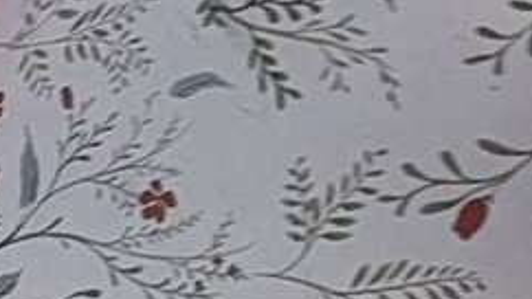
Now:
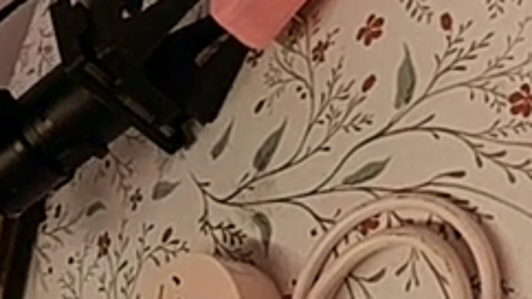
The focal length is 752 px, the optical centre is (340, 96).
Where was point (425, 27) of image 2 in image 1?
[45, 104]
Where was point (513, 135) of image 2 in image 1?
[147, 245]
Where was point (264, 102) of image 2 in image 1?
out of view
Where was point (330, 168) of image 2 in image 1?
out of view
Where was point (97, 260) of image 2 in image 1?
out of view
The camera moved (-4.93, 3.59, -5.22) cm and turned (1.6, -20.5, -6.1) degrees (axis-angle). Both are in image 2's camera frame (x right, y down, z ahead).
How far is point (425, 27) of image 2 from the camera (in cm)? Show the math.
Same point in image 1: (45, 104)
Lens distortion: too large to triangulate
Depth ≈ 34.1 cm
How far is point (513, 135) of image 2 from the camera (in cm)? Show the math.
Same point in image 1: (147, 245)
Lens distortion: too large to triangulate
Depth ≈ 28.5 cm
